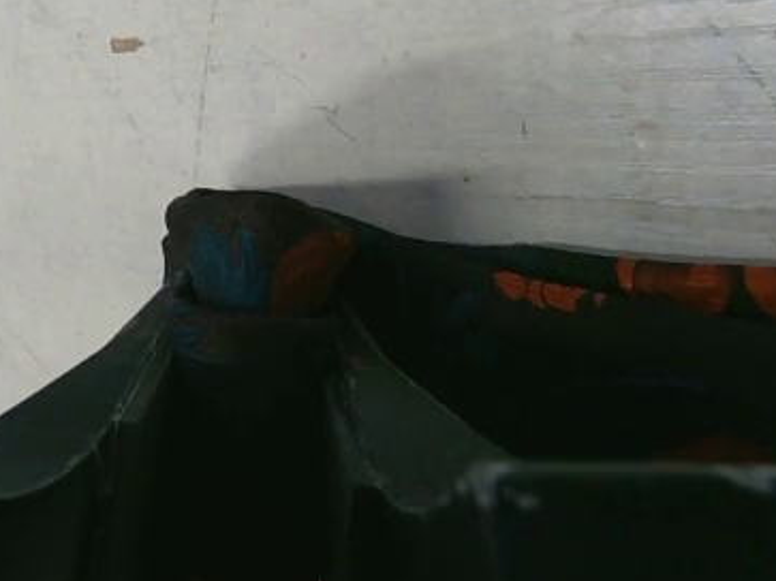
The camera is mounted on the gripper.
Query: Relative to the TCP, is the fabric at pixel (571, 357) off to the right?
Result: yes
